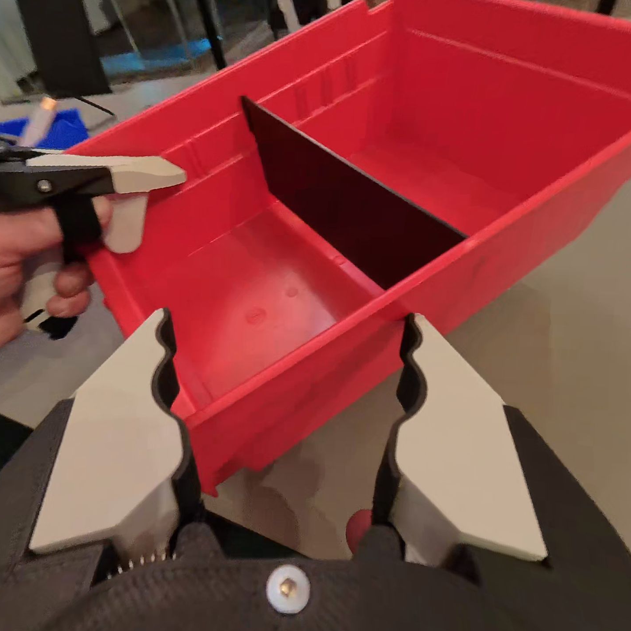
Q1. If I'm looking through this camera, how far away is the surface at [404, 379] in inches?
A1. about 4.2 in

Q2. Can you tell how far the surface at [115, 471] is from the camera in inches?
A2. about 2.5 in

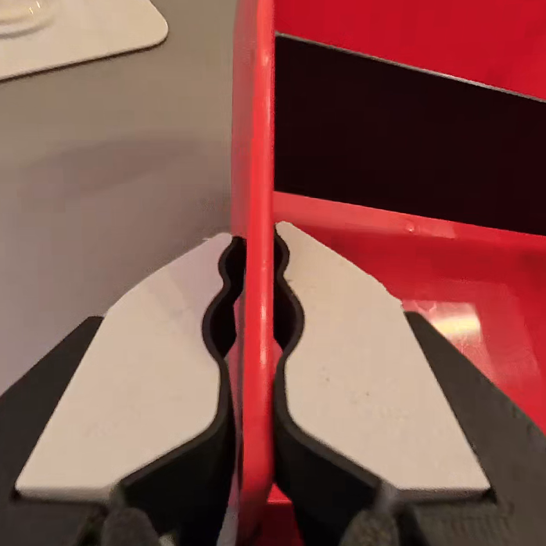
Q3. If I'm looking through this camera, how far away is the surface at [296, 111] in inches?
A3. about 7.2 in

Q4. Can you tell how far the surface at [531, 238] is from the camera in inches?
A4. about 10.3 in

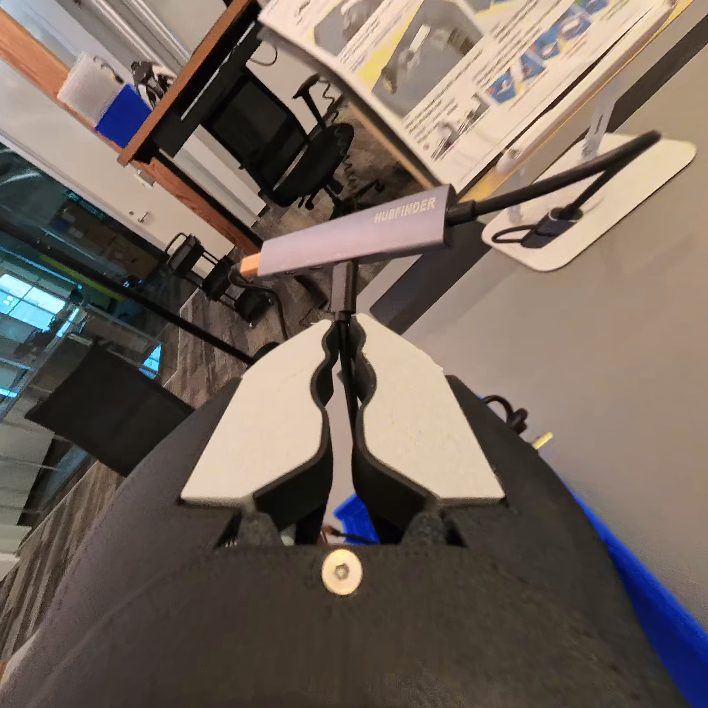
Q5. If I'm looking through this camera, how far away is the surface at [10, 39] in inches?
A5. about 61.9 in

Q6. Can you tell how far the surface at [700, 505] is from the camera in inches?
A6. about 11.1 in

